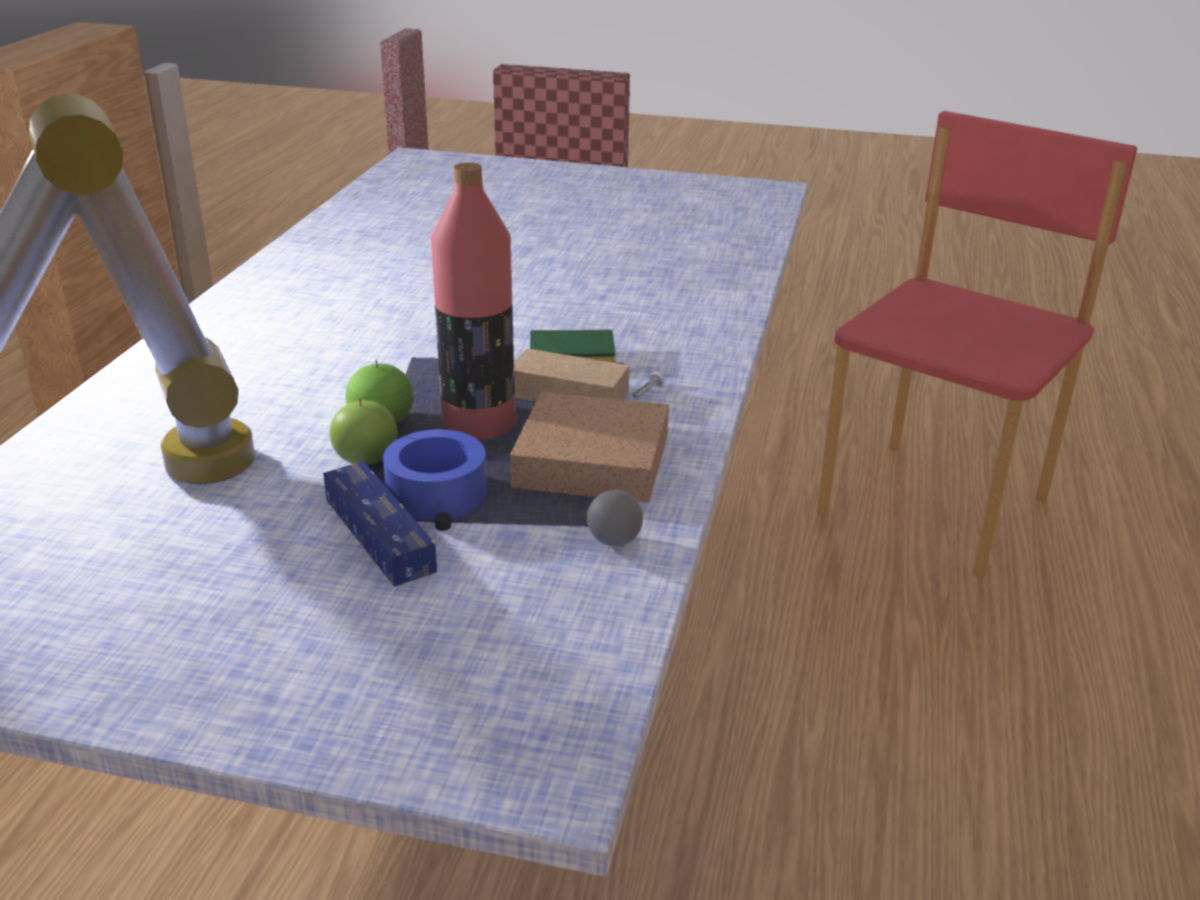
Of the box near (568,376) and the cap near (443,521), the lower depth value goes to the cap.
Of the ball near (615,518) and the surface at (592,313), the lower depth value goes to the ball near (615,518).
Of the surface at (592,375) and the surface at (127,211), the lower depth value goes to the surface at (127,211).
